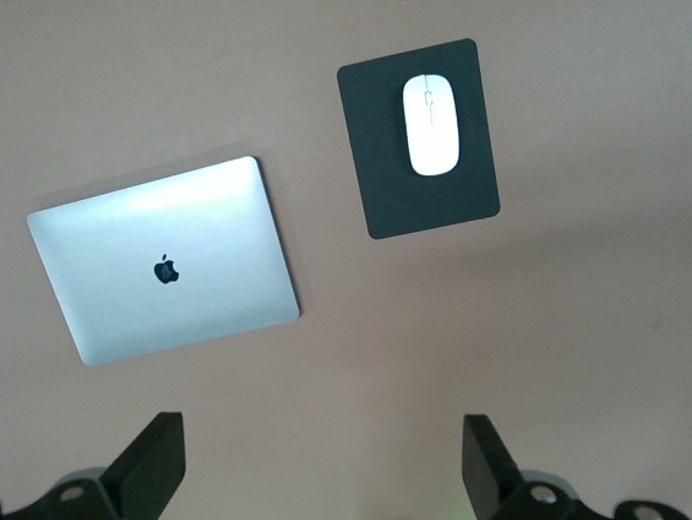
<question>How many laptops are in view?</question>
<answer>One laptop</answer>
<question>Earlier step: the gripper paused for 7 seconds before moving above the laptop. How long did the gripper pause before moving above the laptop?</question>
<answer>The gripper paused for 7 seconds.</answer>
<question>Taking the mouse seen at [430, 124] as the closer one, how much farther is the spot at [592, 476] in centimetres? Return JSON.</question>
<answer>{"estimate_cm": 12.0}</answer>
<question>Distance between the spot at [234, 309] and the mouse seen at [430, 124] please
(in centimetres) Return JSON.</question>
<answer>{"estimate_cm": 33.3}</answer>
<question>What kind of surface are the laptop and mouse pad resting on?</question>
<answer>A plain greyish-beige surface</answer>
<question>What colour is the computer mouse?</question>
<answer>The computer mouse is white.</answer>
